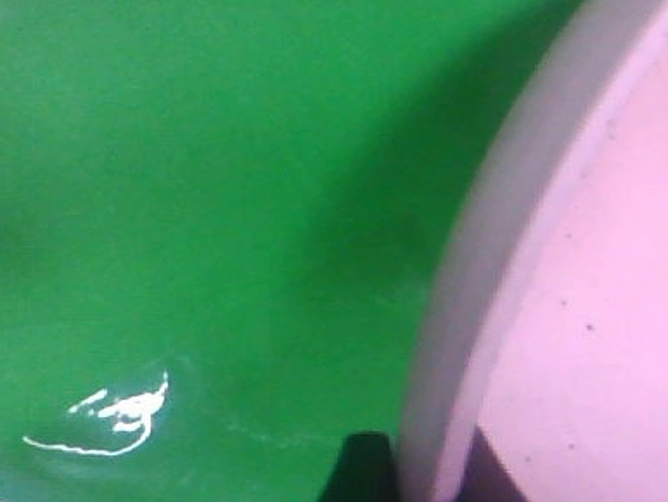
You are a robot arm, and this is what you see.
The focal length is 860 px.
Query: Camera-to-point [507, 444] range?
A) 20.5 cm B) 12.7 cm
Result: B
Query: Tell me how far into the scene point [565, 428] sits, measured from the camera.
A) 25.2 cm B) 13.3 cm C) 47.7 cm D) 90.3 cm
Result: B
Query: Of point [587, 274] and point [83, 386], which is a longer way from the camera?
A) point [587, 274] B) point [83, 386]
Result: B
